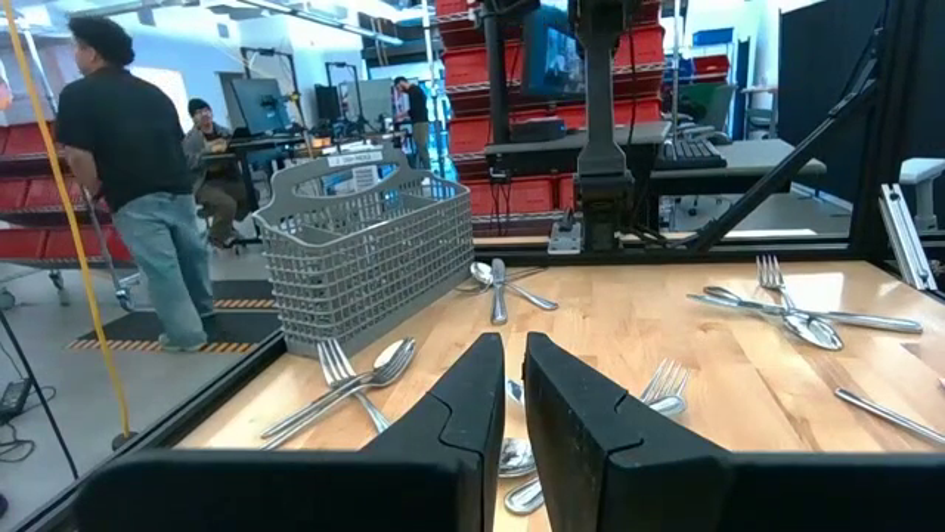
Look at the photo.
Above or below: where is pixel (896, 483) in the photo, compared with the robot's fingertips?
below
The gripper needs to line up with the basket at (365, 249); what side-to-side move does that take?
left: 5.1 inches
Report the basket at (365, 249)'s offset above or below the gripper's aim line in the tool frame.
down: 3.9 inches
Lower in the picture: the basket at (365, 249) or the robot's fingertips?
the robot's fingertips
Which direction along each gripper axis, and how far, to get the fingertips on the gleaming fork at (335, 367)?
left: 6.1 inches, down: 7.9 inches, forward: 12.8 inches
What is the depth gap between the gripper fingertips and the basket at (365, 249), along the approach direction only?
15.5 inches
